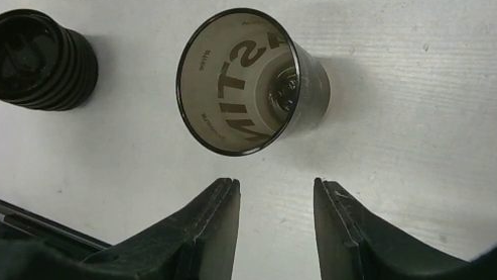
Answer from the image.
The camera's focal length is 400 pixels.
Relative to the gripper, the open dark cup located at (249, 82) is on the left.
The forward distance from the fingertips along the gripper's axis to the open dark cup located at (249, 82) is 6in.
